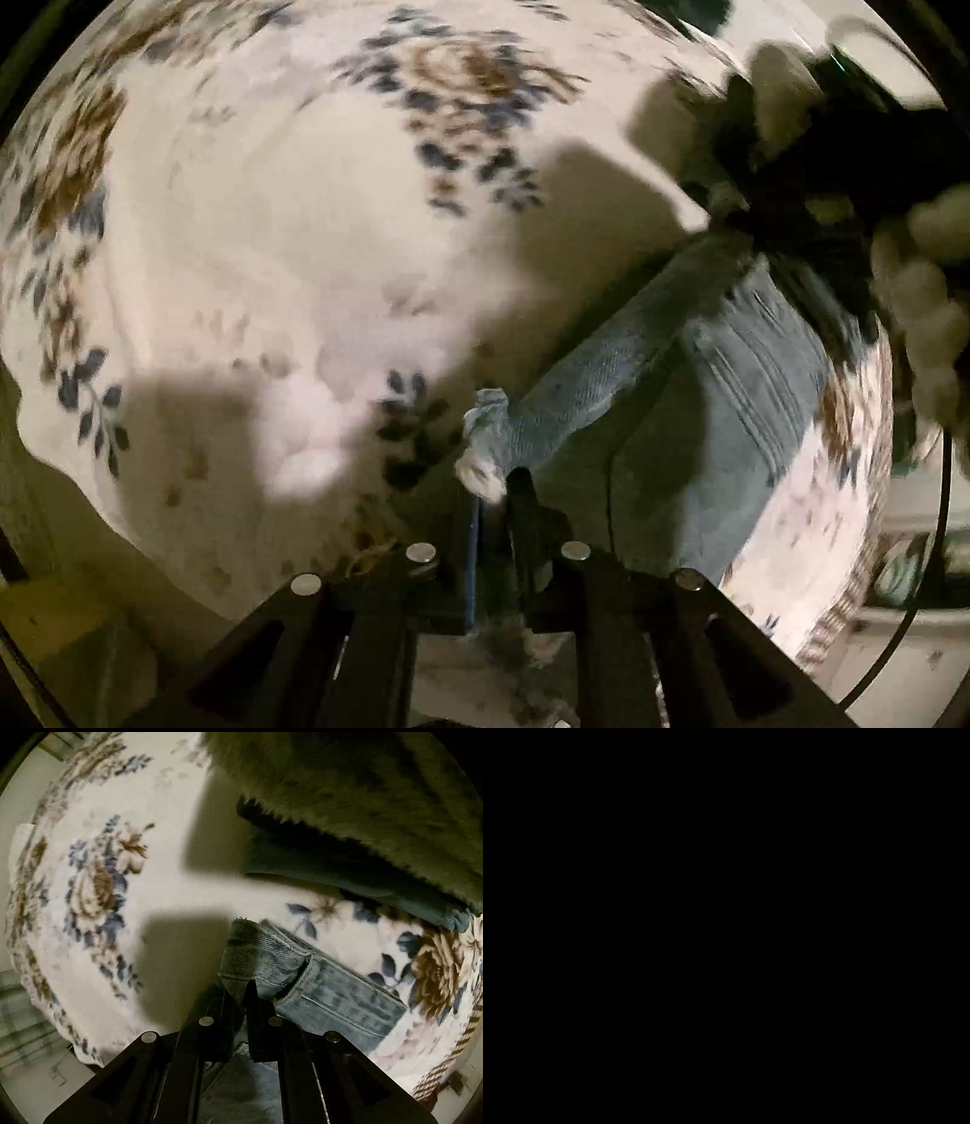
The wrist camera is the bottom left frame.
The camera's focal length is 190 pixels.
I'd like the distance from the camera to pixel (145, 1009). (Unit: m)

0.196 metres

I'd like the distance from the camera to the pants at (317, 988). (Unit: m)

0.154 metres

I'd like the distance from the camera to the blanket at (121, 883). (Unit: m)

0.183 metres

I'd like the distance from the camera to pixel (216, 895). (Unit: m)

0.170 metres

